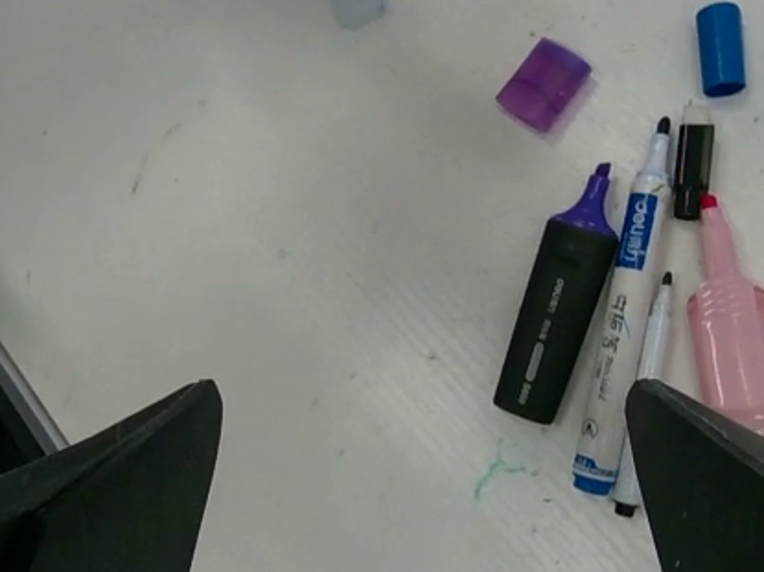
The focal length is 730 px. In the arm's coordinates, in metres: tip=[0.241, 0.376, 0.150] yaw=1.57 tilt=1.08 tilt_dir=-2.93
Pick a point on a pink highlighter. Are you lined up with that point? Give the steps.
Pink highlighter: pixel (735, 352)
Going straight down, the gripper lands at: (551, 380)
Gap right in the image ≈ 0.062 m
Gap up in the image ≈ 0.009 m
Image right, in the arm's axes = (cos(yaw), sin(yaw)) = (cos(1.57), sin(1.57)) = (0.001, 1.000)
Image up, in the arm's axes = (-sin(yaw), cos(yaw)) = (-1.000, 0.001)
Move = gap right × image right + gap up × image up = 0.062 × (0.001, 1.000) + 0.009 × (-1.000, 0.001) = (-0.009, 0.062) m
Target = tip + move = (0.241, 0.376) + (-0.009, 0.062) = (0.232, 0.438) m
Length of the move = √((-0.009)² + 0.062²) = 0.063 m
Lined up (within 0.02 m)? 0.063 ≥ 0.02, so no
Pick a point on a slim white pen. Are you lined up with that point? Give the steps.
Slim white pen: pixel (654, 359)
Going straight down, the gripper lands at: (551, 380)
Gap right in the image ≈ 0.036 m
Gap up in the image ≈ 0.008 m
Image right, in the arm's axes = (cos(yaw), sin(yaw)) = (cos(1.57), sin(1.57)) = (0.001, 1.000)
Image up, in the arm's axes = (-sin(yaw), cos(yaw)) = (-1.000, 0.001)
Move = gap right × image right + gap up × image up = 0.036 × (0.001, 1.000) + 0.008 × (-1.000, 0.001) = (-0.008, 0.036) m
Target = tip + move = (0.241, 0.376) + (-0.008, 0.036) = (0.233, 0.412) m
Length of the move = √((-0.008)² + 0.036²) = 0.037 m
Lined up (within 0.02 m)? 0.037 ≥ 0.02, so no
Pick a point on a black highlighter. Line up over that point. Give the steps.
Black highlighter: pixel (580, 241)
Going straight down, the gripper lands at: (551, 380)
Gap right in the image ≈ 0.013 m
Gap up in the image ≈ 0.050 m
Image right, in the arm's axes = (cos(yaw), sin(yaw)) = (cos(1.57), sin(1.57)) = (0.001, 1.000)
Image up, in the arm's axes = (-sin(yaw), cos(yaw)) = (-1.000, 0.001)
Move = gap right × image right + gap up × image up = 0.013 × (0.001, 1.000) + 0.050 × (-1.000, 0.001) = (-0.050, 0.013) m
Target = tip + move = (0.241, 0.376) + (-0.050, 0.013) = (0.191, 0.389) m
Length of the move = √((-0.050)² + 0.013²) = 0.052 m
Lined up to begin with (within 0.02 m)? 0.052 ≥ 0.02, so no
